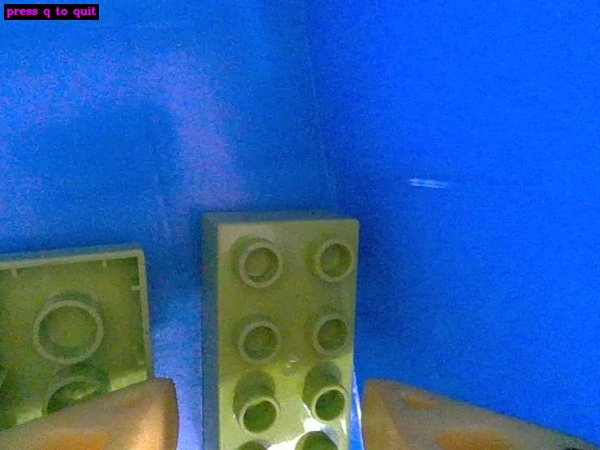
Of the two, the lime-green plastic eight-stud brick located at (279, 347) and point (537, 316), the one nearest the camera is point (537, 316).
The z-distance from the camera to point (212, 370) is 10.3 cm.
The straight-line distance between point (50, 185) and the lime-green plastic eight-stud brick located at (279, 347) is 6.0 cm.
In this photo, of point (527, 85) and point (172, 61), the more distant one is point (172, 61).
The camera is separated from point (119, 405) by 7.6 cm.
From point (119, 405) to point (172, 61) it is 7.2 cm.
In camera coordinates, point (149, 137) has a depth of 10.3 cm.
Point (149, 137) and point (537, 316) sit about 8.3 cm from each other.
